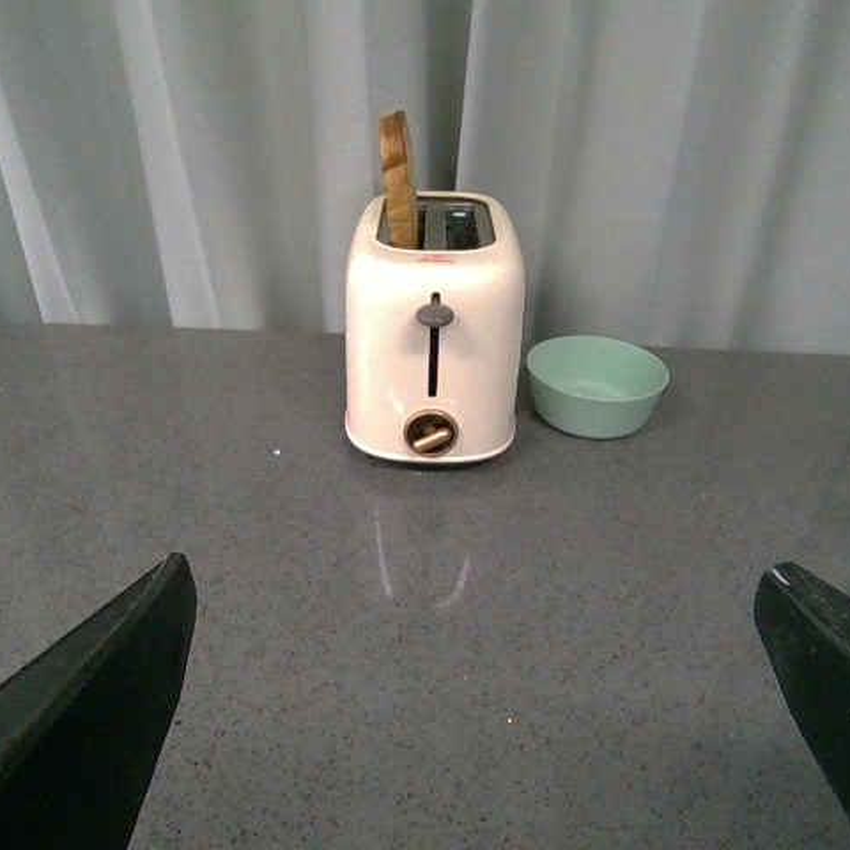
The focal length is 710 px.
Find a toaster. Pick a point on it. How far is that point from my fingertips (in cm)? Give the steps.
Where the fingertips would meet: pixel (468, 583), depth: about 10.2 cm
Toaster: pixel (432, 310), depth: about 45.6 cm
Ahead = object depth - fingertip depth = 45.6 - 10.2 = 35.4 cm
Right of the fingertips: about 0.8 cm
Down from the fingertips: about -10.1 cm
Distance = sqrt(ahead^2 + right^2 + down^2) = sqrt(35.4^2 + 0.8^2 + (-10.1)^2) = 36.8 cm
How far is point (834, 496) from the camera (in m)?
0.531
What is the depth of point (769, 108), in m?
0.630
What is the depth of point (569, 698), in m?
0.374
